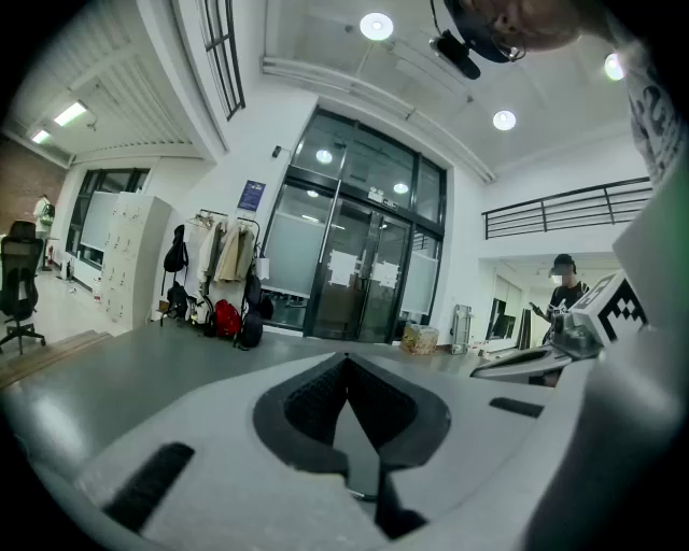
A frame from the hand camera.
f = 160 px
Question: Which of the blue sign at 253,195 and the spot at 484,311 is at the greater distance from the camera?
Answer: spot at 484,311

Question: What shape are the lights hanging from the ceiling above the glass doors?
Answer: Round

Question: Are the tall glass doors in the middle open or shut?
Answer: Shut

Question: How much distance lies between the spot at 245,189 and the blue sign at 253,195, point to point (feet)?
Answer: 0.5

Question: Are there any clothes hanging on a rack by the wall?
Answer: Yes, there are

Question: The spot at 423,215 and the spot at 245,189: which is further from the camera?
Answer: spot at 423,215

